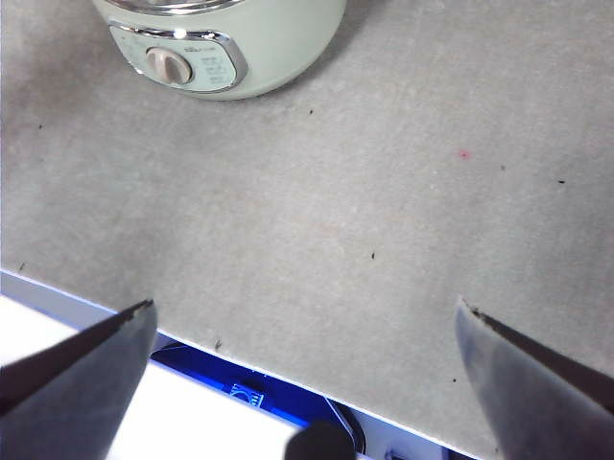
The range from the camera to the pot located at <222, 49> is 36.0 centimetres.
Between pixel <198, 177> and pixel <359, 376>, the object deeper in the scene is pixel <198, 177>.
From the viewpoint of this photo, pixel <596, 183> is 39.9 centimetres away.
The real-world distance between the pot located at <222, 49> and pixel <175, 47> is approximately 3.8 centimetres.
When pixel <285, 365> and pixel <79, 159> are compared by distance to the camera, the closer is pixel <285, 365>.
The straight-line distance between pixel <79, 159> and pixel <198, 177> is 13.4 centimetres.
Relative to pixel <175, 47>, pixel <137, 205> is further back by 8.3 centimetres.
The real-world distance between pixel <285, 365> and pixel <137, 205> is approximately 21.9 centimetres.
